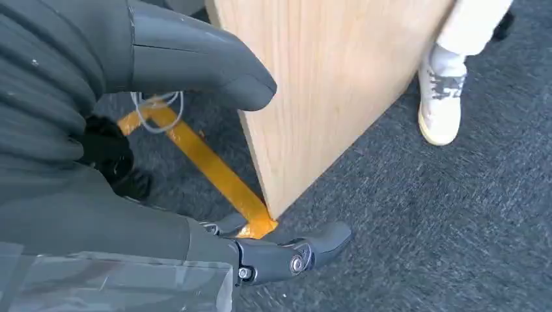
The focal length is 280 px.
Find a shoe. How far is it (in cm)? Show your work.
Position in the image: (439, 112)
Edge pixels: (433, 144), (442, 70)
Apparent size = √((442 - 433)² + (144 - 70)²) = 75 px
True size ≈ 20.0 cm
Depth = focal length × true size / apparent size = 280 × 20.0 / 75 = 74.7 cm
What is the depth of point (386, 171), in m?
0.768
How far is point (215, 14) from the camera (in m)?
0.207
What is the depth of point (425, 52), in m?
0.731
